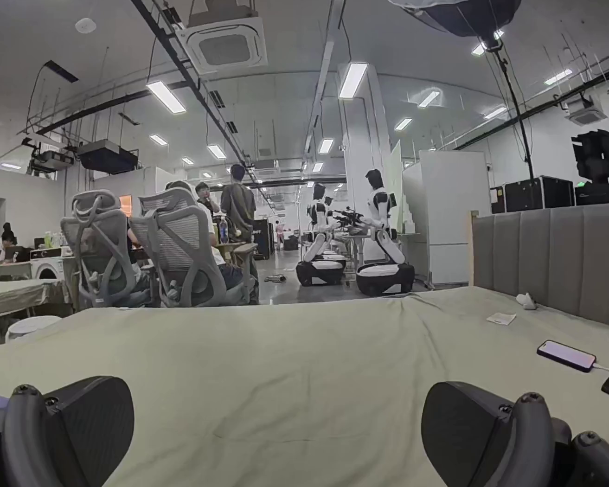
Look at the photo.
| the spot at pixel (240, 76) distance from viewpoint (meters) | 5.5 |
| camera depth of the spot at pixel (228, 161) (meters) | 7.7 |
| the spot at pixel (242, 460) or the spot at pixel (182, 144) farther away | spot at pixel (182, 144) |
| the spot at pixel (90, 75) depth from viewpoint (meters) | 3.6 |
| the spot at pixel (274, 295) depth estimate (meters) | 3.4 |
